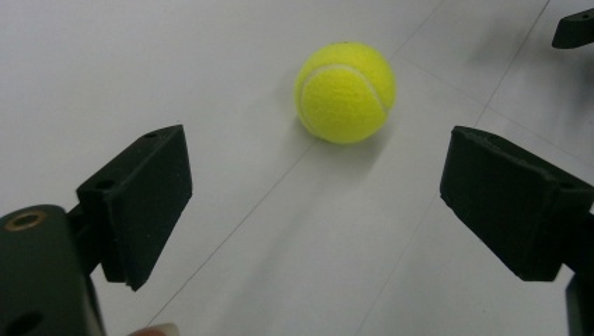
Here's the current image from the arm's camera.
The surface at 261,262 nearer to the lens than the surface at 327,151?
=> Yep
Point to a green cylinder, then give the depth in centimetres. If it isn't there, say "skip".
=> skip
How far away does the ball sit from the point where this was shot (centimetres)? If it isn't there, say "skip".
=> 17.8 cm
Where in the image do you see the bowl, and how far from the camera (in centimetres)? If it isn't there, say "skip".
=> skip
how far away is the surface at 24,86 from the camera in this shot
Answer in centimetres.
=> 22.2 cm
